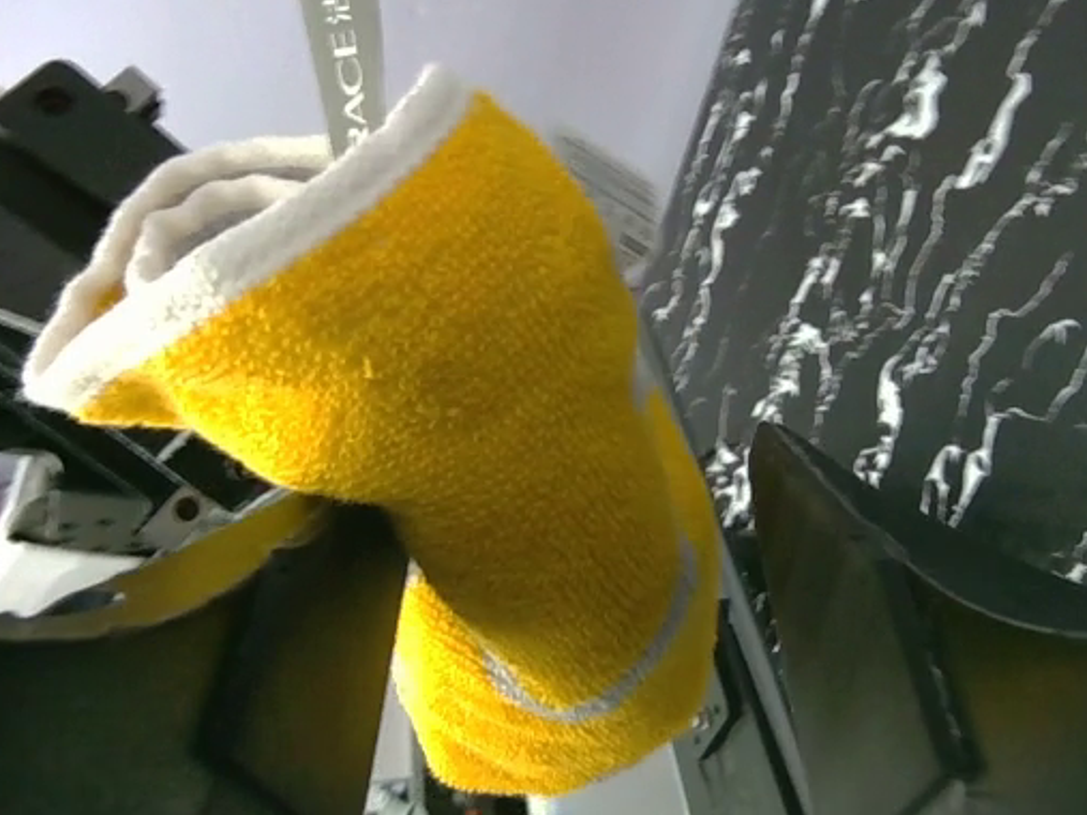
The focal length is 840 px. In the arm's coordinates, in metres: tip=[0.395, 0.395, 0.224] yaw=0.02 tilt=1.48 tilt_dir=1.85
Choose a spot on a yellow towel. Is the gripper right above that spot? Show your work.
Yellow towel: at (397, 327)
Spot straight below the gripper: right of the picture
Gap right in the picture ≈ 0.046 m (measured in the arm's xy plane; from this camera angle, the point appears left of the landing spot)
Gap up in the picture ≈ -0.004 m
Picture right, in the arm's axes = (cos(yaw), sin(yaw)) = (cos(0.02), sin(0.02)) = (1.000, 0.020)
Picture up, in the arm's axes = (-sin(yaw), cos(yaw)) = (-0.020, 1.000)
Move = gap right × picture right + gap up × picture up = 0.046 × (1.000, 0.020) + (-0.004) × (-0.020, 1.000) = (0.046, -0.003) m
Target = tip + move = (0.395, 0.395) + (0.046, -0.003) = (0.441, 0.392) m
Length of the move = √(0.046² + (-0.003)²) = 0.046 m
Lined up (within 0.02 m)? 0.046 ≥ 0.02, so no
